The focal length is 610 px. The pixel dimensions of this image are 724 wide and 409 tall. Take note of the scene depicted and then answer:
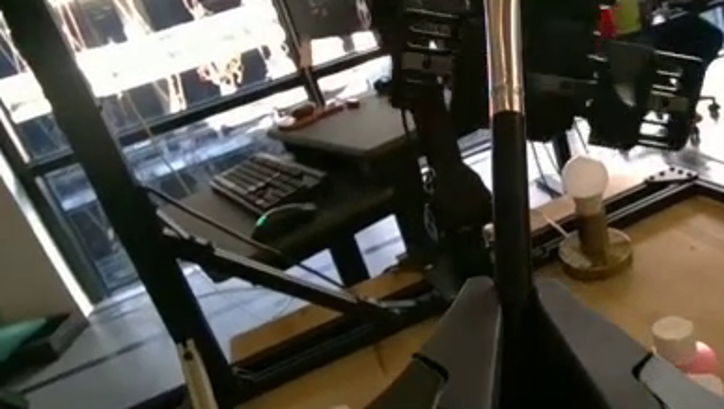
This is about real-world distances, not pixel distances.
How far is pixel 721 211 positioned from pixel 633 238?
5.11 inches

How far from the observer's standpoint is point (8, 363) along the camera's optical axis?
3.34 metres

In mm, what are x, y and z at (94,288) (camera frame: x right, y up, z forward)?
(-1531, -489, 3831)

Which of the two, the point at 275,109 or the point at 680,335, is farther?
the point at 275,109

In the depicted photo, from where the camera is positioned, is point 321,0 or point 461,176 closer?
point 461,176

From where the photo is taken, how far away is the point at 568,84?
34.0cm

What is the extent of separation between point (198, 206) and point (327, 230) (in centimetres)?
49.8

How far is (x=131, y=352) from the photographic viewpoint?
3138 mm

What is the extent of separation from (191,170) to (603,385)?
3801 millimetres

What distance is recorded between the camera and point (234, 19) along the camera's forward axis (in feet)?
11.61

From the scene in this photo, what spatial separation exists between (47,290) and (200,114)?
1.24m

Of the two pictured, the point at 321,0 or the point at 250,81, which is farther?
the point at 250,81

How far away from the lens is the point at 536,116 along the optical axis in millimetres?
354

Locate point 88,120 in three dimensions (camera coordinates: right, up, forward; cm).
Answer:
(-27.5, 8.6, 67.1)

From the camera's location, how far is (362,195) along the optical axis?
1166mm

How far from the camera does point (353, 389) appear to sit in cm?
73.0

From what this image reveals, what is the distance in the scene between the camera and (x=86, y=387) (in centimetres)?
294.1

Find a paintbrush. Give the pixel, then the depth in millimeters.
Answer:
[501, 83], 106 millimeters
